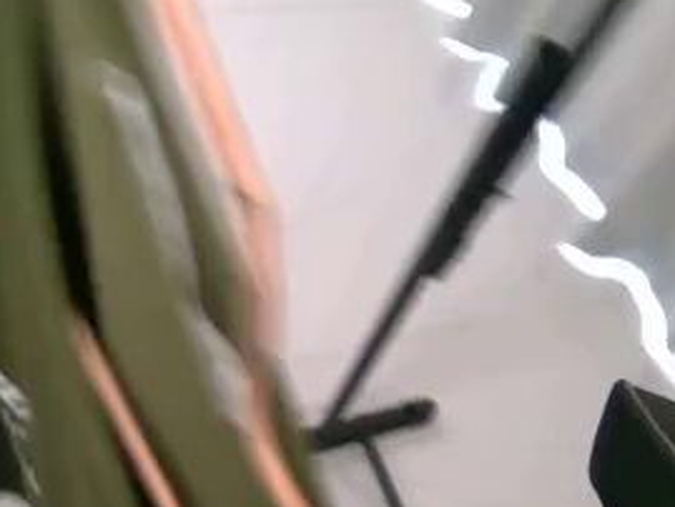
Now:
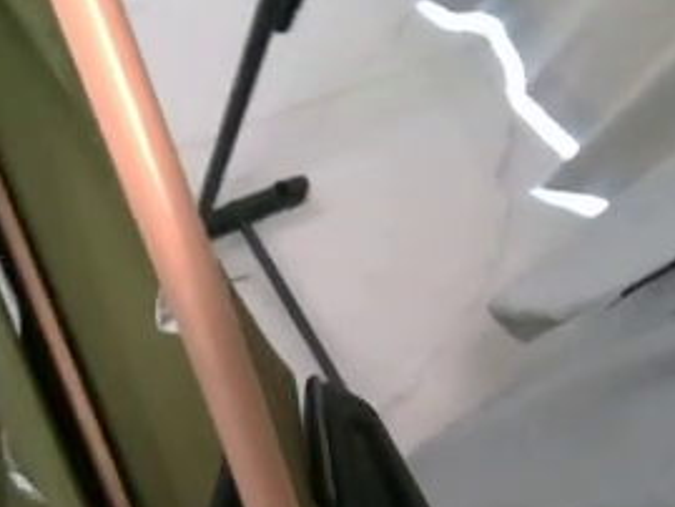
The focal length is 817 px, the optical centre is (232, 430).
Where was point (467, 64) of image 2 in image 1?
[607, 309]
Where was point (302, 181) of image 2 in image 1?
[430, 405]
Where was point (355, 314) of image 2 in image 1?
out of view
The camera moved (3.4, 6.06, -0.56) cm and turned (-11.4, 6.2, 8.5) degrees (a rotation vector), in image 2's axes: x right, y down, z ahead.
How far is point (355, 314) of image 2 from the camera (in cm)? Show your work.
Same point in image 1: out of view, so can't triangulate
Estimated depth ≈ 129.6 cm
